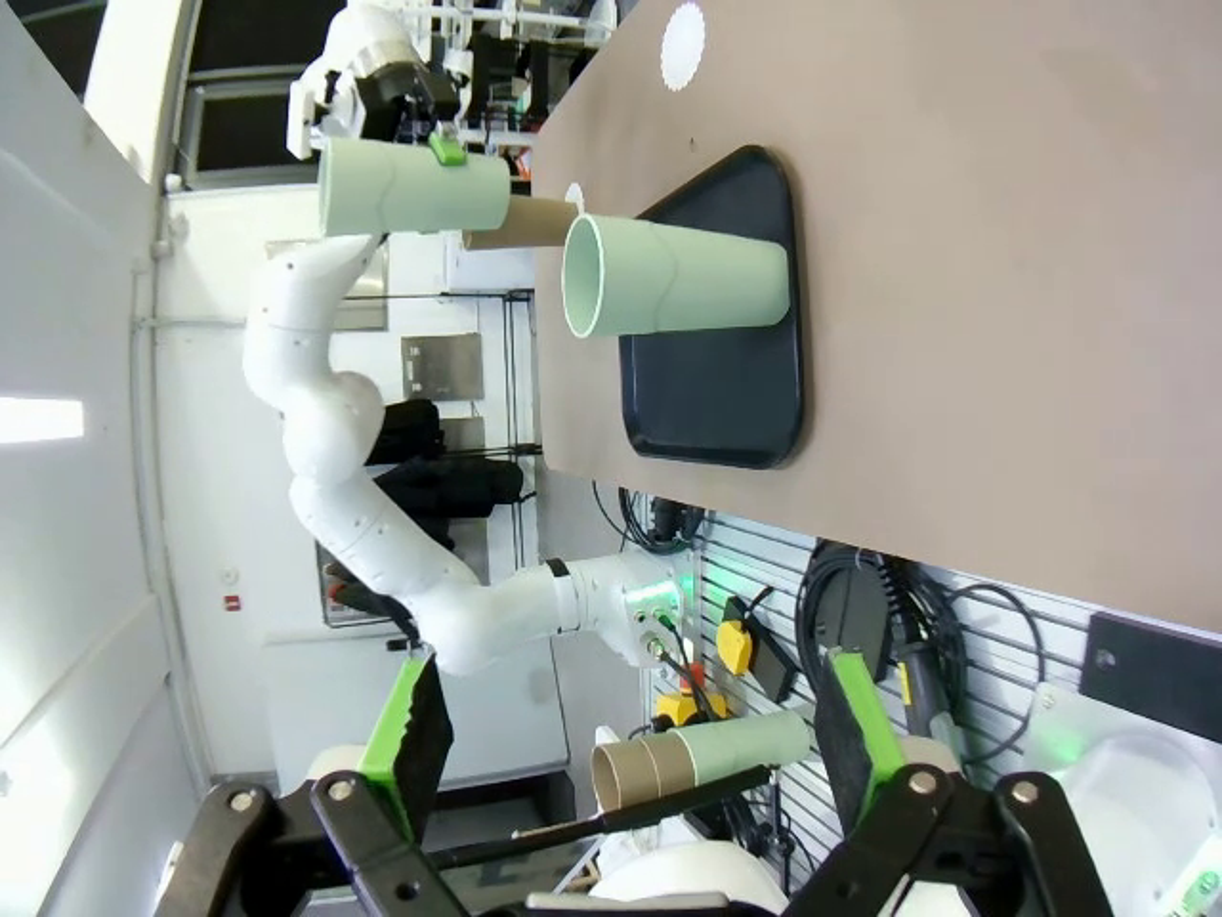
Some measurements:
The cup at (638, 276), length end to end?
17.1 centimeters end to end.
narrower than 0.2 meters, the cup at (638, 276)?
Yes
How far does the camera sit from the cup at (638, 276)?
Estimated at 44.1 centimeters.
